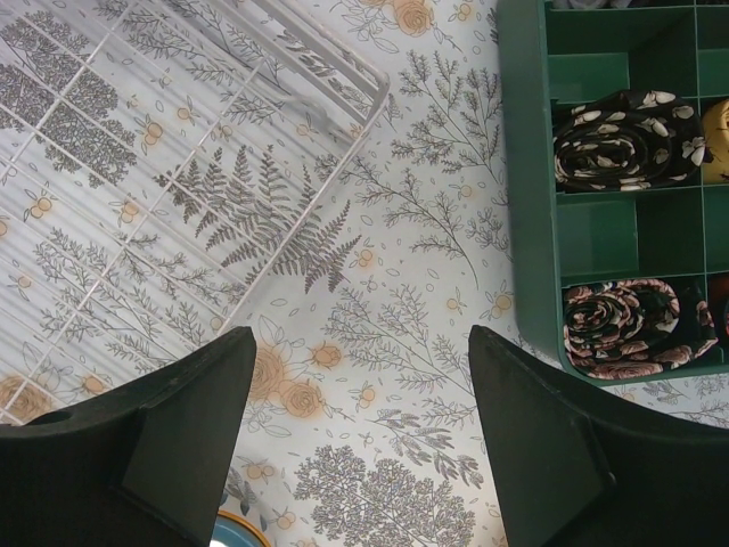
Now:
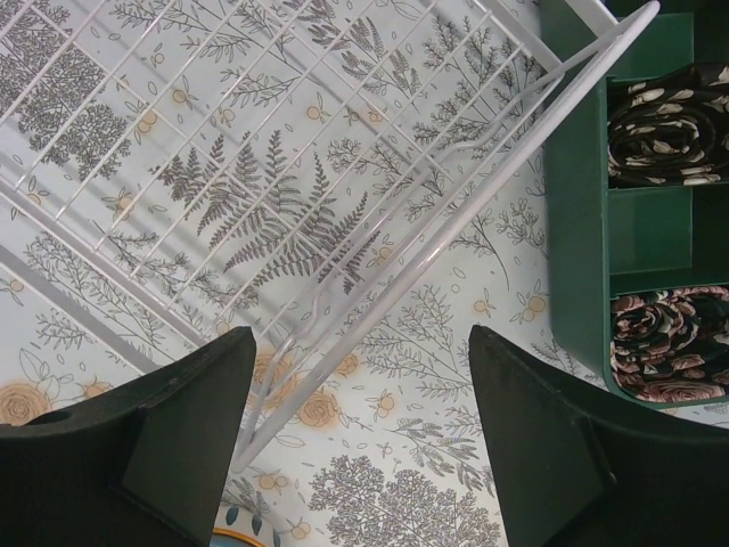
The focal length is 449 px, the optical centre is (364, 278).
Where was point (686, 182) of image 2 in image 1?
[622, 189]
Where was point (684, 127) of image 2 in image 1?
[622, 144]
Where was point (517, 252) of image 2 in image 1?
[485, 255]
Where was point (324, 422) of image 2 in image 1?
[309, 412]
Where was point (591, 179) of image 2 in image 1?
[543, 185]
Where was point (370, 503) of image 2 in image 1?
[352, 492]
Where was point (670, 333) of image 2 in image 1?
[619, 324]
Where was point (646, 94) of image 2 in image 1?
[586, 114]
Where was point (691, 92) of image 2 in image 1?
[624, 114]
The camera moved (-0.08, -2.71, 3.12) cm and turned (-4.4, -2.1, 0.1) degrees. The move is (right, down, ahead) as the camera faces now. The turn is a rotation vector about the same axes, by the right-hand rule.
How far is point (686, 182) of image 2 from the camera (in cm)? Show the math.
Match in image 1: (622, 189)
Lens distortion: small
Corrected for the turn = (622, 189) rotated by (4.4, 2.1, -0.1) degrees = (649, 150)
Shift in x = 649 - 686 = -37 px
Pixels from centre = 649 - 364 = 285 px
Depth = (focal length * move right - pixels from centre * move ahead) / shift = (449 * (-0.08) - 285 * 3.12) / (-37) = (-35.92 - 889.2) / (-37) = -925.12 / (-37) = 25.0 cm
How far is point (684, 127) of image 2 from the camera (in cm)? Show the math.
Match in image 1: (622, 144)
Lens distortion: small
Corrected for the turn = (622, 144) rotated by (4.4, 2.1, -0.1) degrees = (651, 101)
Shift in x = 651 - 684 = -33 px
Pixels from centre = 651 - 364 = 287 px
Depth = (focal length * move right - pixels from centre * move ahead) / shift = (449 * (-0.08) - 287 * 3.12) / (-33) = (-35.92 - 895.44) / (-33) = -931.36 / (-33) = 28.2 cm
